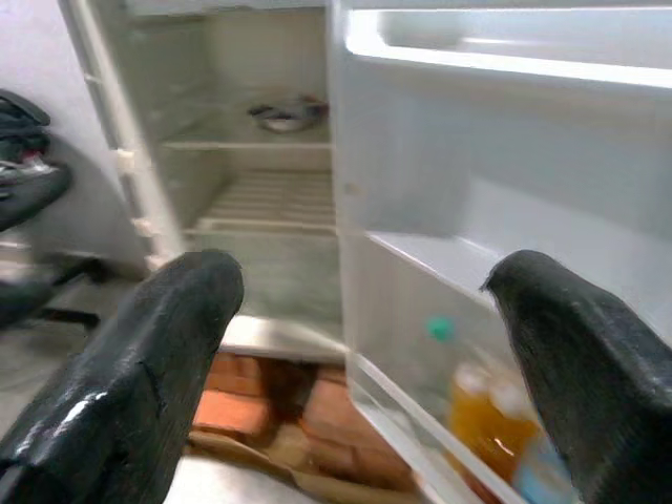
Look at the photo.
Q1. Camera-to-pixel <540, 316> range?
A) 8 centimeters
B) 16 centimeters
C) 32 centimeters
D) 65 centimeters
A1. A) 8 centimeters

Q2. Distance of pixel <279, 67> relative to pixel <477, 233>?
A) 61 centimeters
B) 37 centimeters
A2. A) 61 centimeters

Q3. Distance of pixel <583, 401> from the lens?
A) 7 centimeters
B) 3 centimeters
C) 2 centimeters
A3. A) 7 centimeters

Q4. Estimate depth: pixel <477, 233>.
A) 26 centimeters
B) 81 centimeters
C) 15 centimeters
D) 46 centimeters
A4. D) 46 centimeters

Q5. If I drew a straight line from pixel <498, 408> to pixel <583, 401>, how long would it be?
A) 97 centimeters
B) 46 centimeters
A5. B) 46 centimeters

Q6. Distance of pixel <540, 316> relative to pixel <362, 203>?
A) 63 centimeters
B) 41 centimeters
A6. B) 41 centimeters

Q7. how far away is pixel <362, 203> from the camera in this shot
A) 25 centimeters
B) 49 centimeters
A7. B) 49 centimeters

